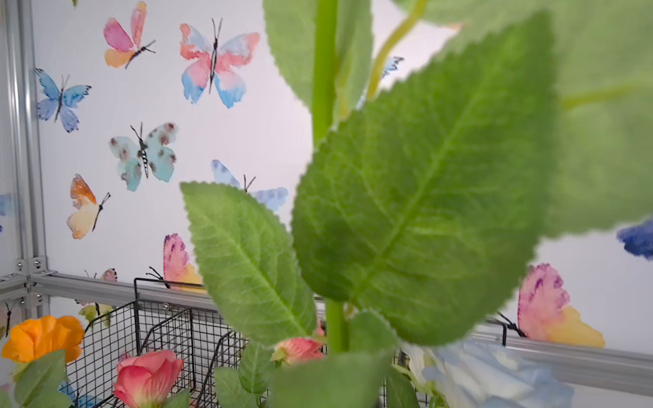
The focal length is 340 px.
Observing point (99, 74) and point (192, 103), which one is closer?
point (192, 103)

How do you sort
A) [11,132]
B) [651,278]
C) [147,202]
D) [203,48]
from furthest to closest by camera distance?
[11,132], [147,202], [203,48], [651,278]

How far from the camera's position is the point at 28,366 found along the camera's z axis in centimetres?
39.6

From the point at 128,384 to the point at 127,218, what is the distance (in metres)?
0.318

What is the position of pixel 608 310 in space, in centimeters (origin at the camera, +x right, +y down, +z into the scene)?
(32.8, 11.5, 38.5)

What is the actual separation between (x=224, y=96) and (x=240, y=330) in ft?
1.596

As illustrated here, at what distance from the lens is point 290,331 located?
0.312 feet

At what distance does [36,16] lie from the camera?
631 millimetres

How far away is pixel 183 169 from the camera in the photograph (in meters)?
0.563

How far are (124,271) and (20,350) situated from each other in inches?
8.47

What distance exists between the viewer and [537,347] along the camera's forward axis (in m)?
0.388

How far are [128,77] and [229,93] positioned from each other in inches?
7.90

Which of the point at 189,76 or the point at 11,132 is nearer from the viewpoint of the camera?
the point at 189,76

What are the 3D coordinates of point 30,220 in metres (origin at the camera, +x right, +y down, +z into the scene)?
(-0.557, 0.029, 0.647)

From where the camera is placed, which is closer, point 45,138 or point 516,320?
point 516,320

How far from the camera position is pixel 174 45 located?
54.6cm

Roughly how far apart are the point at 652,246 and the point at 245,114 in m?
0.536

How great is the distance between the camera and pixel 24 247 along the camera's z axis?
0.646 meters

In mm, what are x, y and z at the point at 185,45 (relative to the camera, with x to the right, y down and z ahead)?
(-223, -234, 540)

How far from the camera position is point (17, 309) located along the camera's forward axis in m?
0.637

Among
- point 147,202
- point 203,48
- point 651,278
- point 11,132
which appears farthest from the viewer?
point 11,132

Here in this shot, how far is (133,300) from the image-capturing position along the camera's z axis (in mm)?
563

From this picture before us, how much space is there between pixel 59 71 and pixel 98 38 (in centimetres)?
10.8
